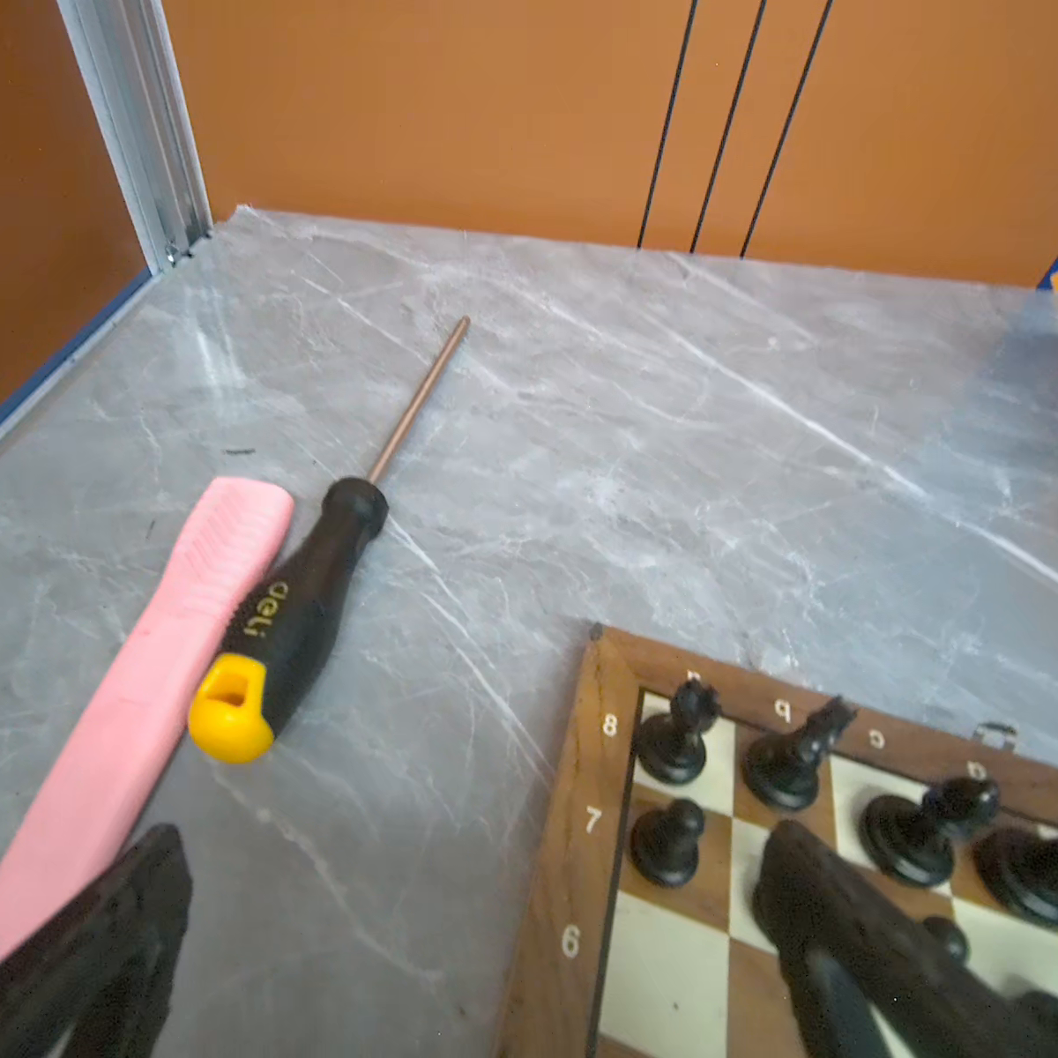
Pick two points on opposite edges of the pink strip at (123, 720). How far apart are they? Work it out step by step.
Real size: about 2.8 cm
Edges: (90, 702), (174, 748)
Size in pixels = sqrt((174 - 90)^2 + (748 - 702)^2) = 96 px
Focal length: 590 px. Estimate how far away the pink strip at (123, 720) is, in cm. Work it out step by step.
Depth = focal length * real size / size in pixels = 590 * 2.8 / 96 = 17.2 cm
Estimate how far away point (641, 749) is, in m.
0.158
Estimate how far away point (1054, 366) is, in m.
0.335
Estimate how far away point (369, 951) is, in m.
0.142
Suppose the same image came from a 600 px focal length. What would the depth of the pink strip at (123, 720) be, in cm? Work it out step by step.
Depth = focal length * real size / size in pixels = 600 * 2.8 / 96 = 17.5 cm
